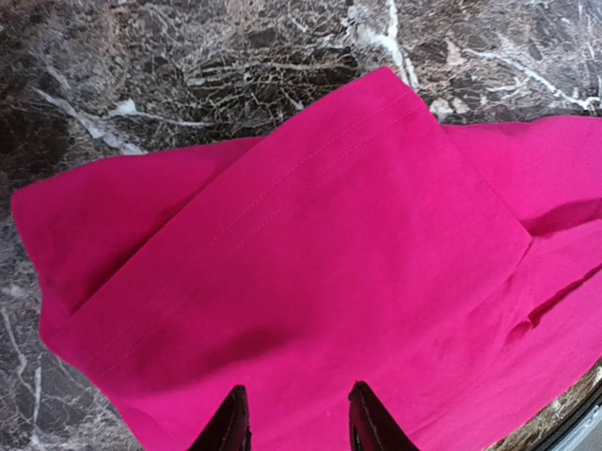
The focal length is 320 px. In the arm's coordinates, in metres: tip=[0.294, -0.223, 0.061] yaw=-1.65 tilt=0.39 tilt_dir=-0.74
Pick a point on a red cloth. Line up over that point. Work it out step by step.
Red cloth: at (402, 253)
Where the gripper would land: (282, 358)
Error right in the image ≈ 0.049 m
Error up in the image ≈ 0.038 m
Image right, in the arm's axes = (cos(yaw), sin(yaw)) = (cos(-1.65), sin(-1.65)) = (-0.079, -0.997)
Image up, in the arm's axes = (-sin(yaw), cos(yaw)) = (0.997, -0.079)
Move = error right × image right + error up × image up = 0.049 × (-0.079, -0.997) + 0.038 × (0.997, -0.079) = (0.034, -0.052) m
Target = tip + move = (0.294, -0.223) + (0.034, -0.052) = (0.328, -0.275) m
Distance to move = √(0.034² + (-0.052)²) = 0.062 m
Already lined up (within 0.02 m)? 0.062 ≥ 0.02, so no
